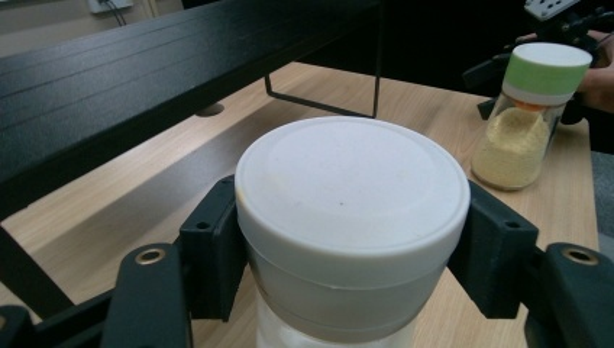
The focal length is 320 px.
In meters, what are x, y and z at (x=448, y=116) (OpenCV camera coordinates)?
(0.190, -0.078, 0.424)

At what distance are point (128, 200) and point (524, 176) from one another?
1.241 ft

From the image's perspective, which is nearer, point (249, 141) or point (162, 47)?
point (162, 47)

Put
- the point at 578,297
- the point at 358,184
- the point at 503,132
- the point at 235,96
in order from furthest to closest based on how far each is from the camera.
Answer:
the point at 235,96 → the point at 503,132 → the point at 358,184 → the point at 578,297

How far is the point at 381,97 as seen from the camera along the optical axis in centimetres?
48.1

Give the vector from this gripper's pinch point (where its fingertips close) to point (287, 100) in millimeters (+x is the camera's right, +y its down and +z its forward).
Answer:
(-40, -120, 369)

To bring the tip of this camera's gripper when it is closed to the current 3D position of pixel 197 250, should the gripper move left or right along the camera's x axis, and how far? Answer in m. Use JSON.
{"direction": "left", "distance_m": 0.034}

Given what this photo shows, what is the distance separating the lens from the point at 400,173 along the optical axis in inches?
3.04

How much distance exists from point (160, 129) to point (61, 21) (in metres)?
1.36

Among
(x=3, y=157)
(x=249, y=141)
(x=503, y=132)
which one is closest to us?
(x=3, y=157)

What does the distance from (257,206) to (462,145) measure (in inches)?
14.09

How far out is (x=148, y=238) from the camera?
27.0cm

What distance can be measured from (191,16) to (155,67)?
14.7 cm

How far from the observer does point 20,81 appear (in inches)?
7.21

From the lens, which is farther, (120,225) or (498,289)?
(120,225)

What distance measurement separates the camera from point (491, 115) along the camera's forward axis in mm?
291

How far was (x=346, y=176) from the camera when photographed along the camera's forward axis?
2.99 inches

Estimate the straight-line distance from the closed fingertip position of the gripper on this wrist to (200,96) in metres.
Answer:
0.10

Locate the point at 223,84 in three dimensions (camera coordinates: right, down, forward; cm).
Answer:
(-4.9, -5.2, 18.4)

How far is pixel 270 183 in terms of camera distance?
2.93 inches

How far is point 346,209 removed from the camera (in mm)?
68

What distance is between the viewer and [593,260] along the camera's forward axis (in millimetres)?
62

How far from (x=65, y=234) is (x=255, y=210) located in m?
0.30

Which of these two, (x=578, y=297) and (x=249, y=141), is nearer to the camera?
(x=578, y=297)

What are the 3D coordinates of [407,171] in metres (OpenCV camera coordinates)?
(0.025, -0.001, 0.078)

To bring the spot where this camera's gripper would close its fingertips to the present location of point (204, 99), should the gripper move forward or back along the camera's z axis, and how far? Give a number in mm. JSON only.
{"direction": "forward", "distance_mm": 61}

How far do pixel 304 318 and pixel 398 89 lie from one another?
48.8 centimetres
